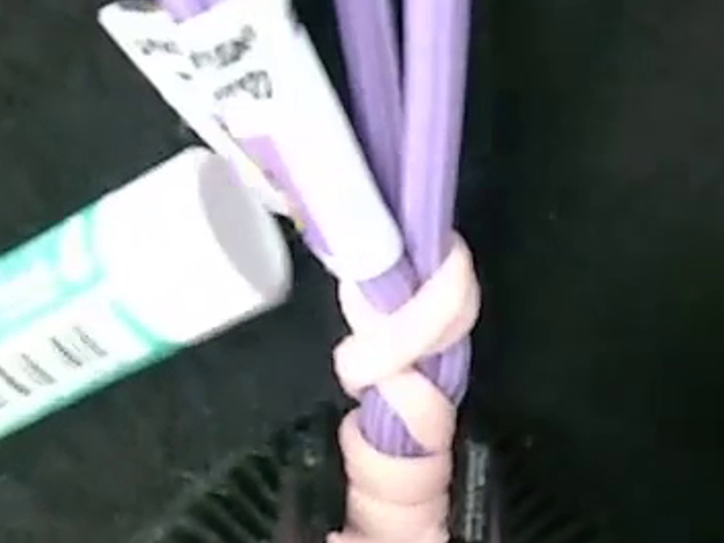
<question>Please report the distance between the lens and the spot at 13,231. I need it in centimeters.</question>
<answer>12.9</answer>
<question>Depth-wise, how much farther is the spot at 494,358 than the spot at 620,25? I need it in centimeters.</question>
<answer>2.2</answer>
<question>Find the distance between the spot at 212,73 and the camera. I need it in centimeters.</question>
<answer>8.8</answer>
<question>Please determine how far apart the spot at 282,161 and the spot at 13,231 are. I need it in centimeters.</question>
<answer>5.3</answer>
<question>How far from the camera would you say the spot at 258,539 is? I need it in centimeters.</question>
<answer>10.3</answer>
